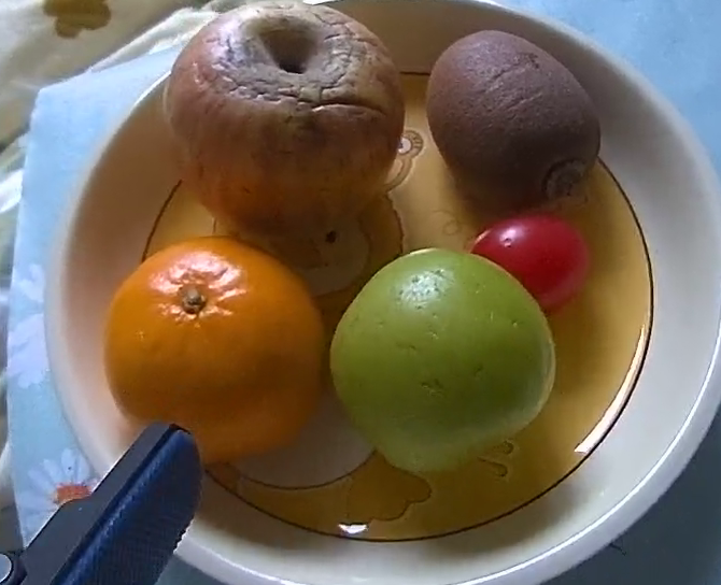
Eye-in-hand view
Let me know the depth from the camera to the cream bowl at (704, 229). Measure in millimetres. 170 mm
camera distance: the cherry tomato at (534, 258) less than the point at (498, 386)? no
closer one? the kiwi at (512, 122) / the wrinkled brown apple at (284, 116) the wrinkled brown apple
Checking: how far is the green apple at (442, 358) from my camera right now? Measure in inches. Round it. 5 in
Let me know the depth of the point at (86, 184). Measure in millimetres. 195 mm
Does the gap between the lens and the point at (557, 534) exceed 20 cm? no
